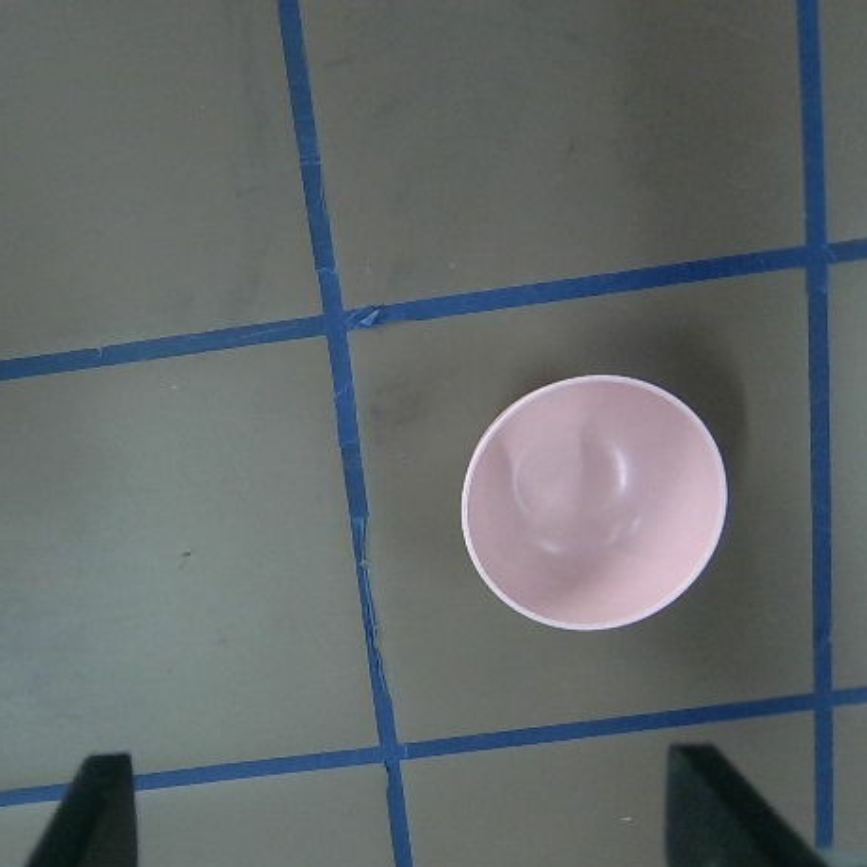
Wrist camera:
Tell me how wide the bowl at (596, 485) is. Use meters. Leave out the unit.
0.118
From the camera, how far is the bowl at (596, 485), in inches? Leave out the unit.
17.4
